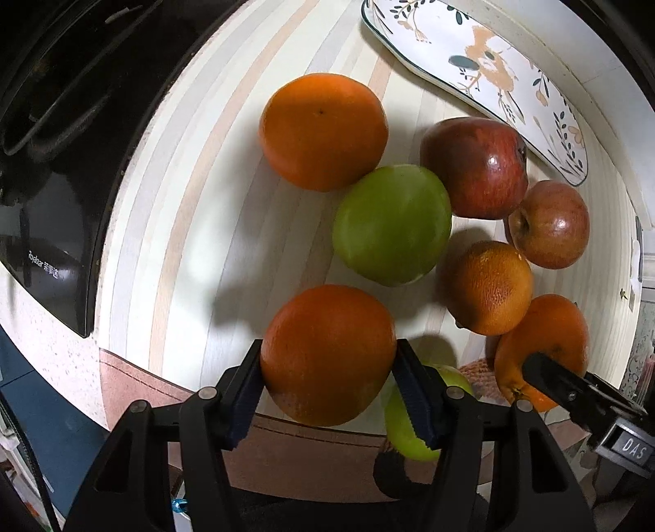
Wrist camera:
> What is the distance between the camera and pixel (432, 115)? Report lengths in cm. No need to be exact. Answer in JSON.
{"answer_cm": 14}
> Let me check the distance from pixel (160, 122) to pixel (257, 410). Report lengths in cm. No need to be exact. Answer in JSON.
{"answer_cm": 21}
> Quick one: pixel (496, 285) or pixel (395, 470), which is farther out from the camera? Answer in JSON.
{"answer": "pixel (395, 470)"}
> depth from camera for pixel (160, 122)
Report lengths in cm. No need to be exact. Answer in JSON.
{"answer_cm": 12}
> What depth would a depth sensor at the camera report for pixel (247, 403)? Report lengths in cm. No need to be exact. Answer in JSON.
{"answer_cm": 8}
